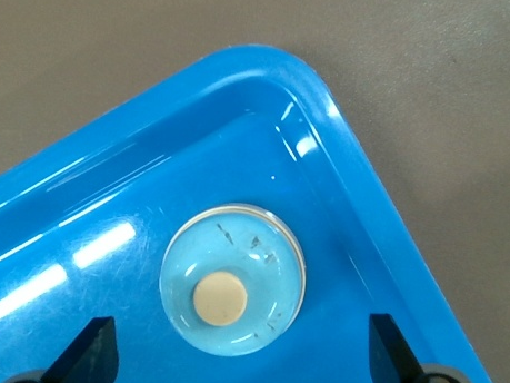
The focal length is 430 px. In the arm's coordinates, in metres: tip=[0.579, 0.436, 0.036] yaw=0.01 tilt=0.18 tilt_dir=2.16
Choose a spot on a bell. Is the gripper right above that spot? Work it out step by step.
Bell: at (231, 277)
Where the gripper would land: (242, 321)
Offset right in the image ≈ -0.003 m
Offset up in the image ≈ 0.018 m
Image right, in the arm's axes = (cos(yaw), sin(yaw)) = (cos(0.01), sin(0.01)) = (1.000, 0.010)
Image up, in the arm's axes = (-sin(yaw), cos(yaw)) = (-0.010, 1.000)
Move = offset right · image right + offset up · image up = -0.003 · (1.000, 0.010) + 0.018 · (-0.010, 1.000) = (-0.003, 0.018) m
Target = tip + move = (0.579, 0.436) + (-0.003, 0.018) = (0.576, 0.454) m
Distance to move = √((-0.003)² + 0.018²) = 0.018 m
Lined up (within 0.02 m)? 0.018 < 0.02, so yes
